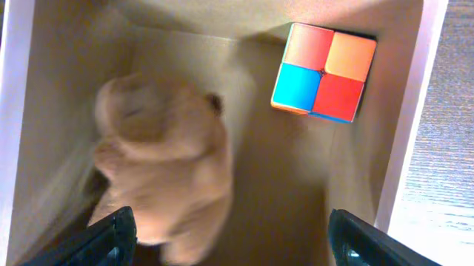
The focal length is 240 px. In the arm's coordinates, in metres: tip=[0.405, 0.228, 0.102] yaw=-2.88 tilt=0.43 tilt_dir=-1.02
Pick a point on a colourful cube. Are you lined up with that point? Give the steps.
Colourful cube: at (324, 72)
Where the gripper would land: (252, 171)
Error right in the image ≈ 0.046 m
Error up in the image ≈ 0.071 m
Image right, in the arm's axes = (cos(yaw), sin(yaw)) = (cos(-2.88), sin(-2.88)) = (-0.966, -0.259)
Image up, in the arm's axes = (-sin(yaw), cos(yaw)) = (0.259, -0.966)
Move = error right × image right + error up × image up = 0.046 × (-0.966, -0.259) + 0.071 × (0.259, -0.966) = (-0.026, -0.080) m
Goal = tip + move = (0.405, 0.228) + (-0.026, -0.080) = (0.379, 0.148) m
Length of the move = √((-0.026)² + (-0.080)²) = 0.084 m
Lined up (within 0.02 m)? 0.084 ≥ 0.02, so no
